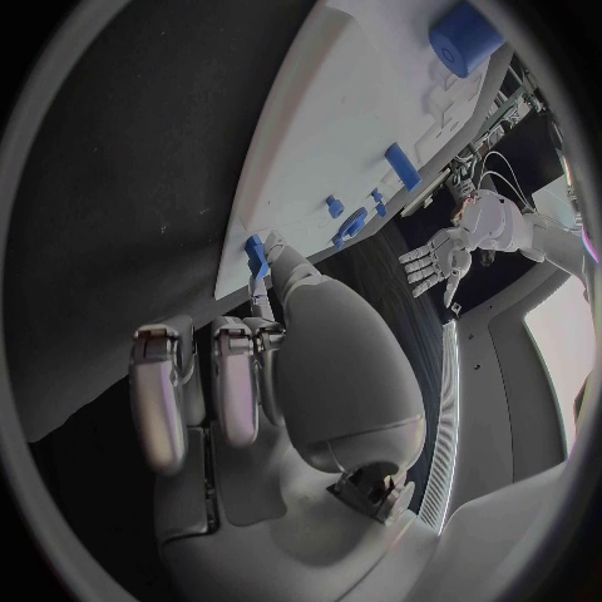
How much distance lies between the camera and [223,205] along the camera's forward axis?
104mm

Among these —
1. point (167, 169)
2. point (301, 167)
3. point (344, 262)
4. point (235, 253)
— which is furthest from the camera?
point (344, 262)

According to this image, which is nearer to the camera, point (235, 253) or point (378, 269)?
point (235, 253)

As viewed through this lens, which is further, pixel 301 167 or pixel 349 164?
pixel 349 164

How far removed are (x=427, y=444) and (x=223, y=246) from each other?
1.86 metres

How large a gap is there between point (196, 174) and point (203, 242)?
0.173 ft

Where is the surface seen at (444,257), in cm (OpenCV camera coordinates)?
(32.8, -7.6, 28.3)

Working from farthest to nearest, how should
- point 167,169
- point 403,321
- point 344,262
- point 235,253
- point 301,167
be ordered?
1. point 403,321
2. point 344,262
3. point 235,253
4. point 301,167
5. point 167,169

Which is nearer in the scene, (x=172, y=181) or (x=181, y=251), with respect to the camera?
(x=172, y=181)

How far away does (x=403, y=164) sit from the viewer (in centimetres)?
11.4

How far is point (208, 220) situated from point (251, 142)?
53mm

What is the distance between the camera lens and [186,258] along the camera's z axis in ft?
0.38

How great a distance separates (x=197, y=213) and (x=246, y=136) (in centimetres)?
5.0

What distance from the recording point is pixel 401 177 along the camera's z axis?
0.12 meters

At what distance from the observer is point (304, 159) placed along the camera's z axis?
8.3 centimetres

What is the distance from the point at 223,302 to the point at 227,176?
0.18 meters

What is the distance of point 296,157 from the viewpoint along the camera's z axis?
78mm

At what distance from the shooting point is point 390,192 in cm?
29.3

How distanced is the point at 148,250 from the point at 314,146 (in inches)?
4.46

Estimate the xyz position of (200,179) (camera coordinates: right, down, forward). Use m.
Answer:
(-0.053, -0.054, 0.076)

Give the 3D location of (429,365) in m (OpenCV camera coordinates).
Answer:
(1.489, 0.581, 1.485)

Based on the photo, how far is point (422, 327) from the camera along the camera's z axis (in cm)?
163.6

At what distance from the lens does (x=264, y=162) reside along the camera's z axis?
77 mm
